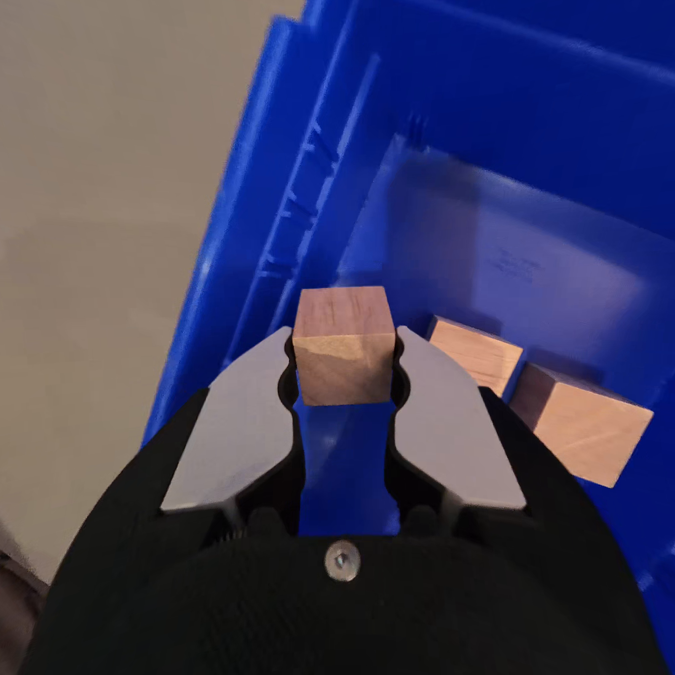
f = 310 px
How far is the spot at pixel [122, 99] from where the picture was taken in inches? Just the number.
8.2
Is the spot at pixel [491, 626] in front of the spot at pixel [327, 409], as seen from the camera? True or false?
True.
Which has the larger depth value, the spot at pixel [466, 299] or the spot at pixel [262, 404]?
spot at pixel [466, 299]
Of the two, the spot at pixel [18, 394] and the spot at pixel [443, 384], which one is farther back?
spot at pixel [18, 394]
Please estimate how far the spot at pixel [122, 99] lies from the spot at pixel [18, 394]. In inches, please. Just the number.
10.0
